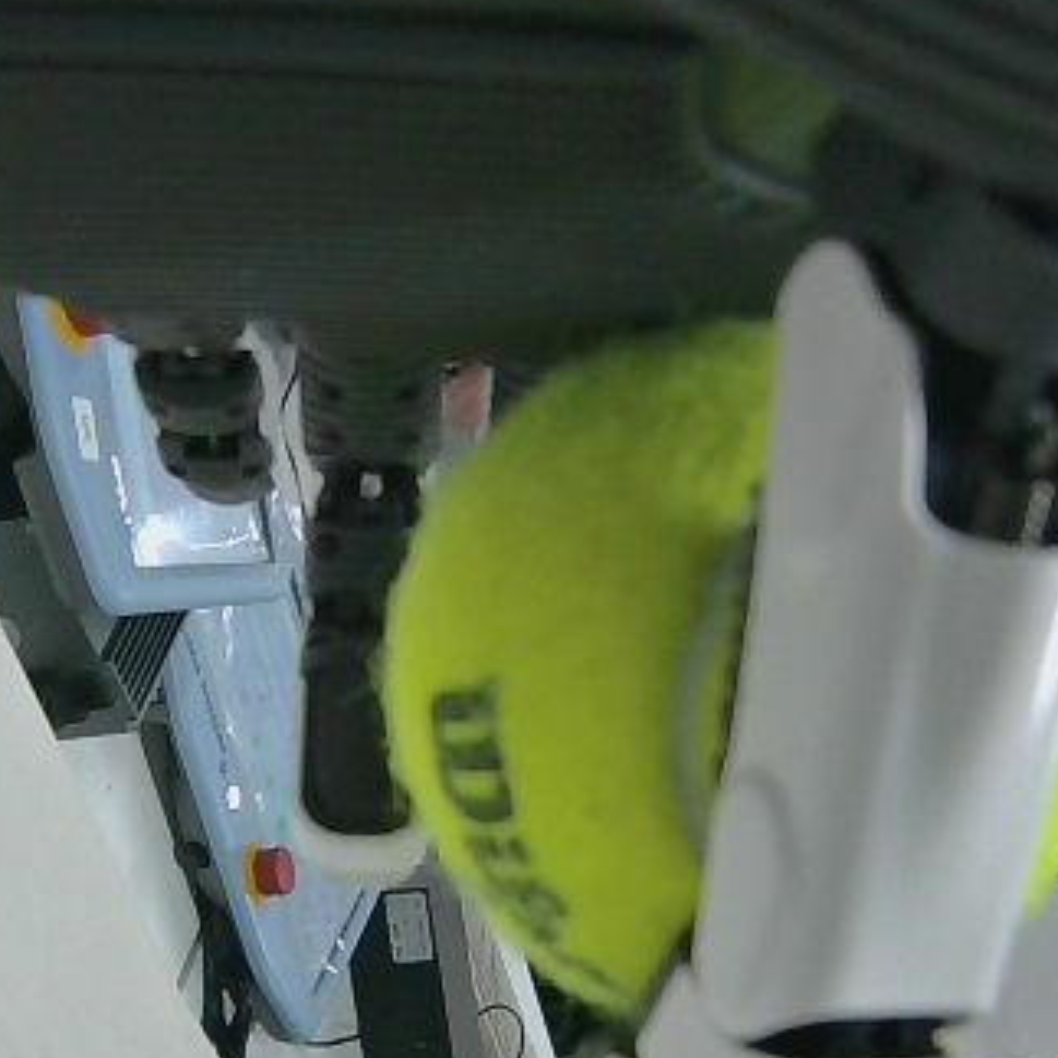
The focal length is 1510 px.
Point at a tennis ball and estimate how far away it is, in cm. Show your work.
Location: (574, 542)
Edges: (517, 940), (605, 350)
Span in the image = sqrt((605 - 517)^2 + (940 - 350)^2) = 597 px
Real span ≈ 4.2 cm
Distance from the camera = focal length * real span / span in the image = 1510 * 4.2 / 597 = 10.6 cm
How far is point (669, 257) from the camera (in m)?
0.088
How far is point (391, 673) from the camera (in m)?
0.114
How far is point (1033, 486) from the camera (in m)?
0.069
